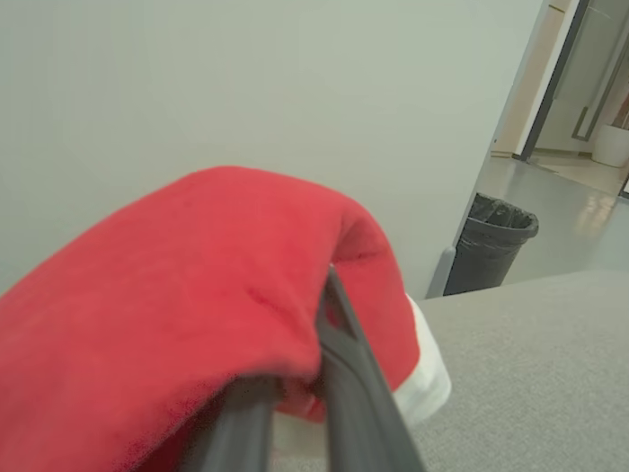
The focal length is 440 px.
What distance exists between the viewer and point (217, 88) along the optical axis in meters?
0.594

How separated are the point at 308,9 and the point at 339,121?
0.183 metres

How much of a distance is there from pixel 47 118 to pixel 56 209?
0.384ft

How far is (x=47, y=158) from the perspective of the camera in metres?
0.510

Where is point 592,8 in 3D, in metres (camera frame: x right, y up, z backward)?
(2.103, 1.723, -3.409)

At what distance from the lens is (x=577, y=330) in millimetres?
499

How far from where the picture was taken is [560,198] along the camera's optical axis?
9.370 ft

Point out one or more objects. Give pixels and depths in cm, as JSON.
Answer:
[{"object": "seat", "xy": [606, 415], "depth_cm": 37.2}, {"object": "black bin", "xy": [490, 242], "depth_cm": 107.8}]

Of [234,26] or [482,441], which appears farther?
[234,26]

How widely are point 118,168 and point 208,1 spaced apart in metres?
0.243

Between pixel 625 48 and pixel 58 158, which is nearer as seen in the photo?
pixel 58 158

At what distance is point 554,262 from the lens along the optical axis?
1896 mm

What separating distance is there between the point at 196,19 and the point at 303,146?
0.255 metres

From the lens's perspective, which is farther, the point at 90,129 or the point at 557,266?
the point at 557,266

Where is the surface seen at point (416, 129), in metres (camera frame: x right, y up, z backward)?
(0.192, 0.203, -0.851)

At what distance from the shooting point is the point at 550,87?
11.655ft

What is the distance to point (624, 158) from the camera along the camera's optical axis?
12.636ft

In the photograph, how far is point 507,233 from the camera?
106.5 cm
